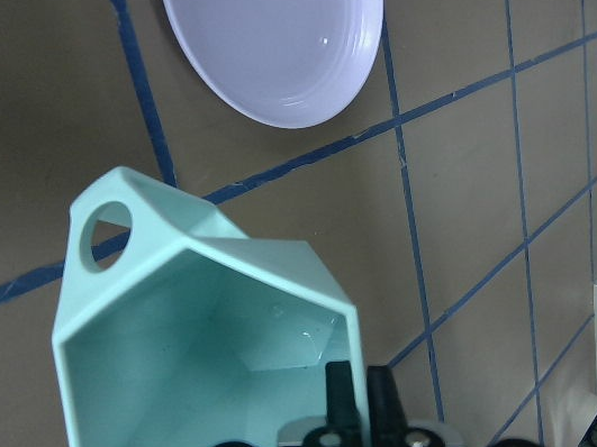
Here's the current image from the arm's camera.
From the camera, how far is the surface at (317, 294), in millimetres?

The camera is 127 mm from the surface at (317, 294).

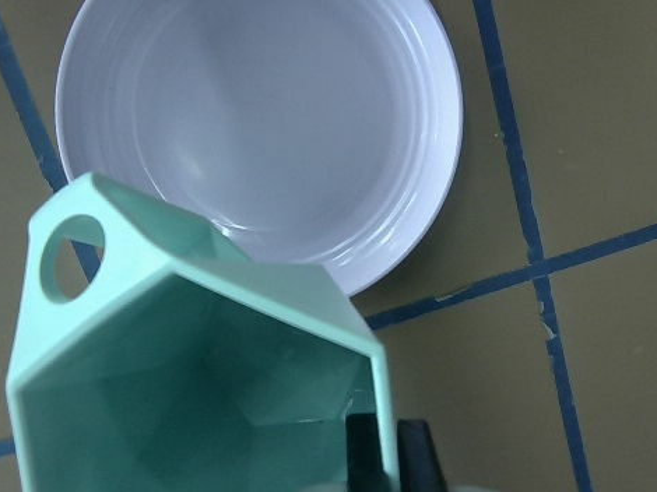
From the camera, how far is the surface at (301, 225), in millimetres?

The camera is 358 mm from the surface at (301, 225).

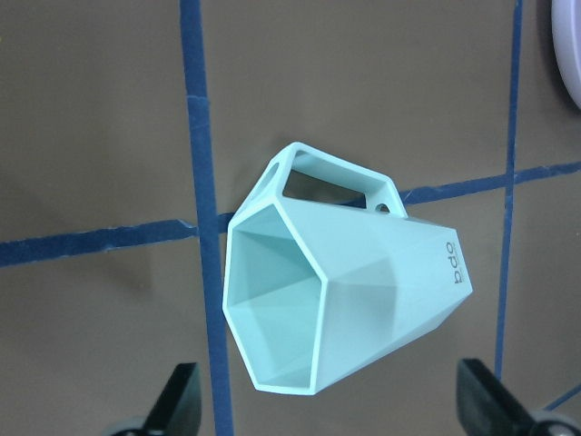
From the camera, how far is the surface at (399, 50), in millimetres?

The camera is 248 mm from the surface at (399, 50).

